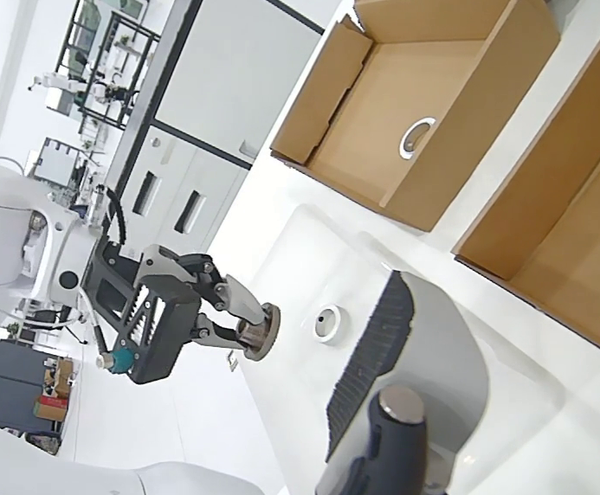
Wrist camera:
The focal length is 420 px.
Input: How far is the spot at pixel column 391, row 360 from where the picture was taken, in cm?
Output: Roughly 8.8 cm from the viewpoint.
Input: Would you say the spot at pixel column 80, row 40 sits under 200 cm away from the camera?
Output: no
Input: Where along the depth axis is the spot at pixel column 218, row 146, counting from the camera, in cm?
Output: It's about 113.6 cm away.
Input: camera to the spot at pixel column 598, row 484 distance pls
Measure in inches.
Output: 11.5 in from the camera.
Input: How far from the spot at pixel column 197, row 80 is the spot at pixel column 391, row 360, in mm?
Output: About 1074 mm apart.
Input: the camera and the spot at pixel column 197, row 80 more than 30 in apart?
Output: yes
